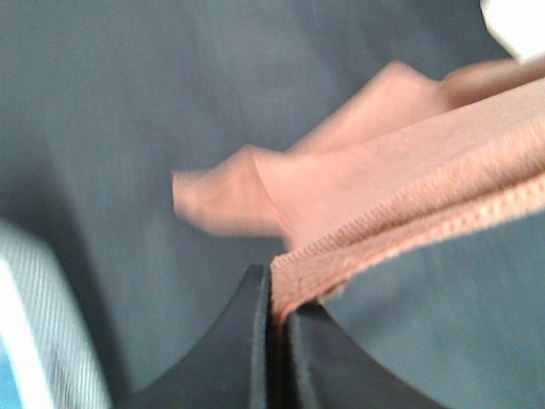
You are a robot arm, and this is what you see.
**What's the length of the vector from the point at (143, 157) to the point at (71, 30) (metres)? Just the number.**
0.214

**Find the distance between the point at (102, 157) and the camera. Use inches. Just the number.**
20.4

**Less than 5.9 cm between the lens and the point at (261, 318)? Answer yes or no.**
no

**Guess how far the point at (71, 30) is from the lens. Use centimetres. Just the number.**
57.1

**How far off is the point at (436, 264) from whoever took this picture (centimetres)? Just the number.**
48.4

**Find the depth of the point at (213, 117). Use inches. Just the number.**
21.2

